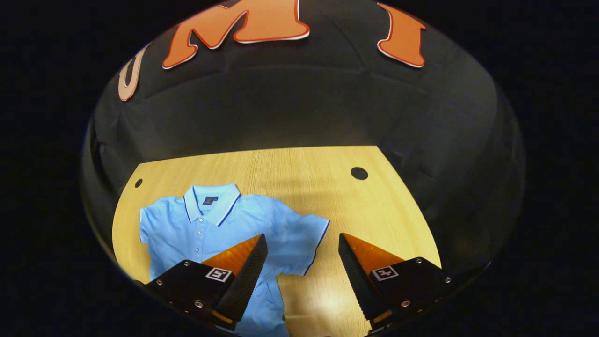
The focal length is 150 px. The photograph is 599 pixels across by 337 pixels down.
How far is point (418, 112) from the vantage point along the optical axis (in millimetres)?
336

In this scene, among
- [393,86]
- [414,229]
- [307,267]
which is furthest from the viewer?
[393,86]

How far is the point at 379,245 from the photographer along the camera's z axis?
0.233 meters

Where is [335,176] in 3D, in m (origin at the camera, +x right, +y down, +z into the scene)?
(0.091, 0.013, 0.385)

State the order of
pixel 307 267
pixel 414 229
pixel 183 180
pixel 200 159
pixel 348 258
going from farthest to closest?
pixel 200 159, pixel 183 180, pixel 414 229, pixel 307 267, pixel 348 258

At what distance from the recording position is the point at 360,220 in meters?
0.281

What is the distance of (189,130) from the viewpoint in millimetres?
352

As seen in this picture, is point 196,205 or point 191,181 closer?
point 196,205

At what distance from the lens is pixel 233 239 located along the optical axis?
251 millimetres

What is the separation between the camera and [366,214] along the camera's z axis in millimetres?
292

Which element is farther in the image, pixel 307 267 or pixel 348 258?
pixel 307 267

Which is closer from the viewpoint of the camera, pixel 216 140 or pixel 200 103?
pixel 200 103

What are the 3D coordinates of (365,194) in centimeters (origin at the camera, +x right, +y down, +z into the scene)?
(15.7, 6.2, 33.5)

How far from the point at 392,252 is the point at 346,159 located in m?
0.319

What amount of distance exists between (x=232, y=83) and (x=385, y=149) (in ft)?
1.790

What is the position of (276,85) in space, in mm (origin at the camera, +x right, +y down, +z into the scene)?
(-54, -222, 286)

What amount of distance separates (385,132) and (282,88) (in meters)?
0.364

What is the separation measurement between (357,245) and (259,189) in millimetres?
288

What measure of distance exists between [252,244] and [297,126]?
366 mm

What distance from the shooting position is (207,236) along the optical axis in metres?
0.248

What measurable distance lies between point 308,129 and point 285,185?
195 mm

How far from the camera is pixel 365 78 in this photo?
267 mm

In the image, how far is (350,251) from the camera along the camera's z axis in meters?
0.104
